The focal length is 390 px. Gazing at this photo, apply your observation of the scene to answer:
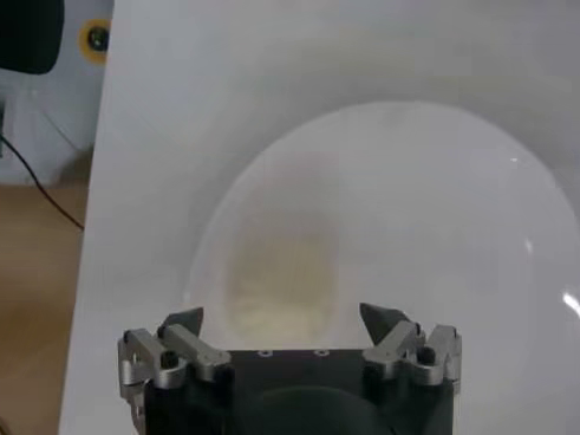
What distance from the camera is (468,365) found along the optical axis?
1.028 feet

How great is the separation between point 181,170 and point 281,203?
3.02 inches

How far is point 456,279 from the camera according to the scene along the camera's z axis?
310mm

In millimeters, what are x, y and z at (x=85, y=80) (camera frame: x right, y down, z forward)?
(-400, -266, 737)

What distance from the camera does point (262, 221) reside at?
0.273m

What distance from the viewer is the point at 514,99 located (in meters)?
0.324

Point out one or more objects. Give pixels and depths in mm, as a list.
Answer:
- baozi (281, 281): 282 mm

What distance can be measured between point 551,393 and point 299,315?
0.221 m

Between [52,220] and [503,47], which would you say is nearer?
[503,47]

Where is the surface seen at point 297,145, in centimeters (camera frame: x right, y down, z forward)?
(0.4, -4.8, 26.7)

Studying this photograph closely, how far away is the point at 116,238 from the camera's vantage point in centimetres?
27.1

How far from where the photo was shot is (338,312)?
294mm

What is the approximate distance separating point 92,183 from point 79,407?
0.161m

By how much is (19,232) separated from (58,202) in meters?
0.121

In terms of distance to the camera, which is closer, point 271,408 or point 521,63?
point 271,408

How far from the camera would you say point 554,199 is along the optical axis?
303 millimetres

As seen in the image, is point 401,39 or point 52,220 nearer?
point 401,39

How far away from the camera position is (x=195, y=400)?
136 mm
